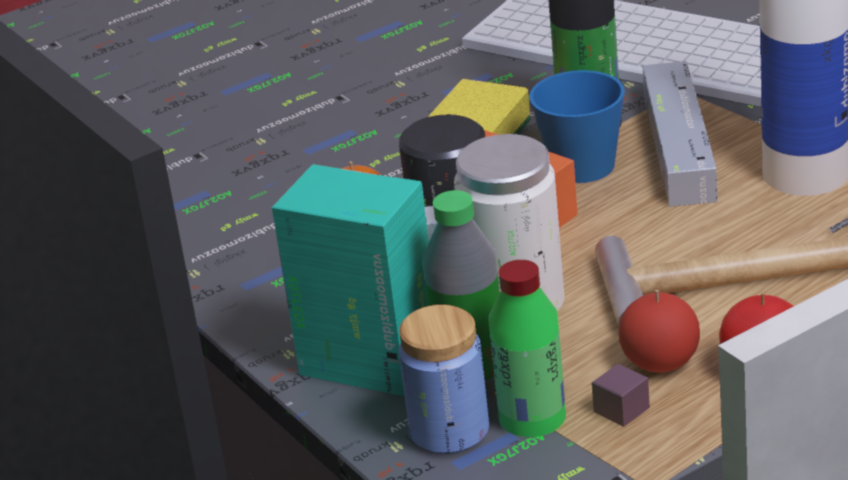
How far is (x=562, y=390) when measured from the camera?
63.37 inches

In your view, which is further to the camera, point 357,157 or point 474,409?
point 357,157

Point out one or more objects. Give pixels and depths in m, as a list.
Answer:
- hammer (710, 268): 1.740 m
- box (679, 134): 1.901 m

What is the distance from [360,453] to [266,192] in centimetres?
41.3

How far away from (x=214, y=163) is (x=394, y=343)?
440 mm

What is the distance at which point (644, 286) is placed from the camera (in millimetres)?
1738

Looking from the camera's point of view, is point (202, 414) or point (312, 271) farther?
point (312, 271)

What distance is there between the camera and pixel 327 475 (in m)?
3.114

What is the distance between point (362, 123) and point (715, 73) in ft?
1.128

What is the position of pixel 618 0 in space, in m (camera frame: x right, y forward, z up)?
(0.204, 2.219, 0.251)

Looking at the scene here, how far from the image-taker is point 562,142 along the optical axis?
1889mm

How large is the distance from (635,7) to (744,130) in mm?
254

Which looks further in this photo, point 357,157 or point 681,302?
point 357,157

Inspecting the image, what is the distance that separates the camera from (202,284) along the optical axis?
184.1 cm

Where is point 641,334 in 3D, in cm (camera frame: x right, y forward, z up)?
(16.8, 163.2, -7.3)

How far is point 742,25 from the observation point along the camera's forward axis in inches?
82.94

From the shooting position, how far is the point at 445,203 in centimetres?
159.4

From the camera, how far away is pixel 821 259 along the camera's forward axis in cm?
174.2
